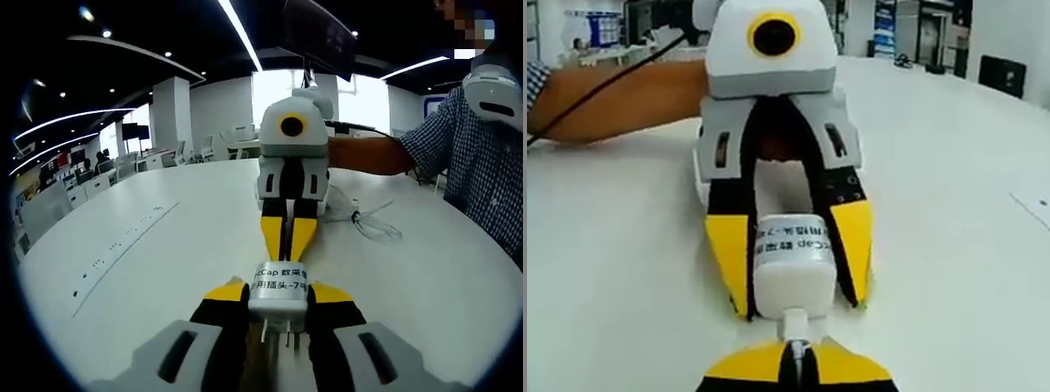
distance between the adapter near (791, 263) and the white Type-C plug near (794, 329) = 1 inch
camera-to-adapter near (791, 263) distance = 5 inches
pixel (927, 267) camera distance = 7 inches
